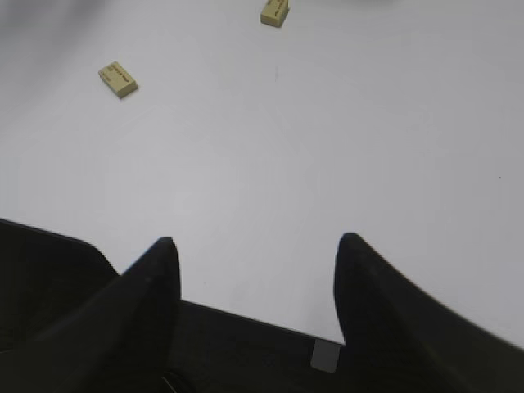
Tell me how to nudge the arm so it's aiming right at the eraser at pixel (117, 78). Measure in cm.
left: 12.8 cm; up: 0.5 cm
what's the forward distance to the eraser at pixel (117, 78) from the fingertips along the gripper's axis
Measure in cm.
28.9 cm
